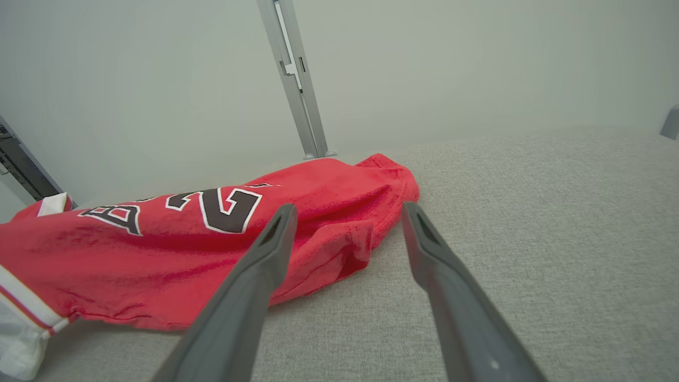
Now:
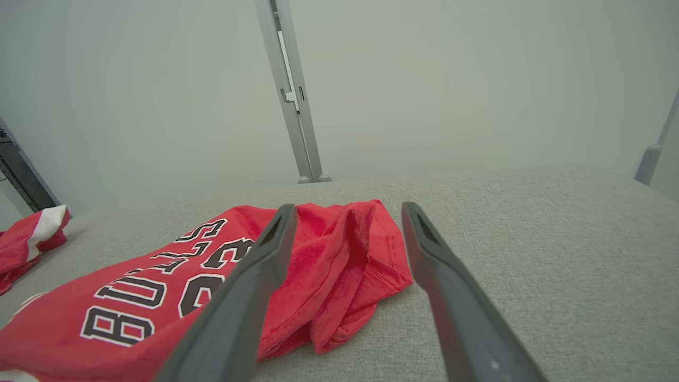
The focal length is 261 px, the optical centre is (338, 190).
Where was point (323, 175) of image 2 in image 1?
[329, 151]
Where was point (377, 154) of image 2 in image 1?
[385, 126]
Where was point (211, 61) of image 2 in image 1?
[205, 35]
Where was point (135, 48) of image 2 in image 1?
[125, 26]
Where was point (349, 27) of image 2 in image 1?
out of view
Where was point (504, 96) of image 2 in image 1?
[520, 56]
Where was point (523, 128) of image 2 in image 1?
[540, 91]
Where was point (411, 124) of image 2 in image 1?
[420, 92]
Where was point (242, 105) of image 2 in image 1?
[241, 81]
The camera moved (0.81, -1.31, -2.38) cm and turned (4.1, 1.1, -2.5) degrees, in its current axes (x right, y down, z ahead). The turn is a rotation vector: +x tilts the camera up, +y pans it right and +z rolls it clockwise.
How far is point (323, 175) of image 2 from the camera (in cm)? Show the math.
In image 1: (329, 151)
Lens distortion: small
Without the rotation = (329, 151) rotated by (-4.1, -1.1, 2.5) degrees = (325, 169)
Shift in y = 169 - 175 = -6 px, too small to triangulate
Depth ≈ 80.9 cm
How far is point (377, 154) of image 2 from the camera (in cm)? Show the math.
In image 1: (385, 126)
Lens distortion: small
Without the rotation = (385, 126) rotated by (-4.1, -1.1, 2.5) degrees = (381, 148)
Shift in y = 148 - 154 = -6 px, too small to triangulate
Depth ≈ 75.2 cm
